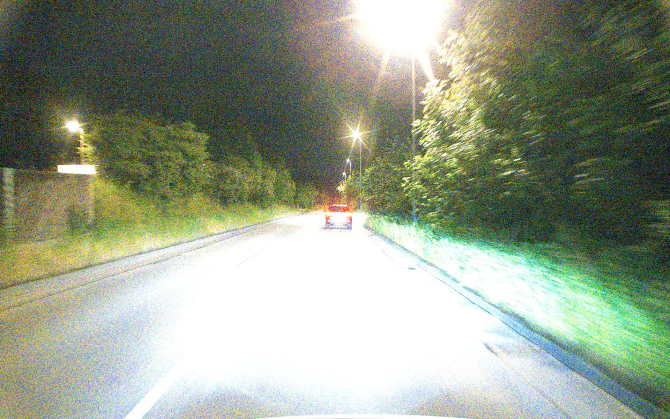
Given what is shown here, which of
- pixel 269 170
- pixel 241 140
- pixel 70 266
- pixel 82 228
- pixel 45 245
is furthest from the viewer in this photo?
pixel 269 170

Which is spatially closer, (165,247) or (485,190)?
(485,190)

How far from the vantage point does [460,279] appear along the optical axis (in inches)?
428

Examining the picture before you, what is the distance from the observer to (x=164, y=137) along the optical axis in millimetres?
23367

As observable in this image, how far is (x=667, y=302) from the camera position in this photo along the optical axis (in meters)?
5.45

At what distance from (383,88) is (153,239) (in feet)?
174

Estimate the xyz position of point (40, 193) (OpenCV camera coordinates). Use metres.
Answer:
(-6.69, -0.26, 12.59)

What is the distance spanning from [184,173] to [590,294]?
21.4 meters

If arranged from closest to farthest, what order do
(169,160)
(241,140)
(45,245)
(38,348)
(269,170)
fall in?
(38,348)
(45,245)
(169,160)
(241,140)
(269,170)

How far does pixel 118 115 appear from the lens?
2329 cm

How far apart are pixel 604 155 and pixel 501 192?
3.51 m

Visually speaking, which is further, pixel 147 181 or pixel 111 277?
pixel 147 181

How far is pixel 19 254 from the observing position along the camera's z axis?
35.2 feet

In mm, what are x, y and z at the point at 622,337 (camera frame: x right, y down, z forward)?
(2424, 1075, 4846)

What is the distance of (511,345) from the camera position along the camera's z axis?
651 centimetres

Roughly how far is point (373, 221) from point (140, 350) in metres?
28.8

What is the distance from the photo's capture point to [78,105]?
168 feet

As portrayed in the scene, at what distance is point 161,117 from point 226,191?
43.0 feet

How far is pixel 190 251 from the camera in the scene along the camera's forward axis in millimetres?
18495

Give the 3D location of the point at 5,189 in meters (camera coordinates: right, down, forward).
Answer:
(-6.70, -0.32, 11.28)

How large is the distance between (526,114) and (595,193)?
3137 mm

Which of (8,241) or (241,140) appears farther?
(241,140)

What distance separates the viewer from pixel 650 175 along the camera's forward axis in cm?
756
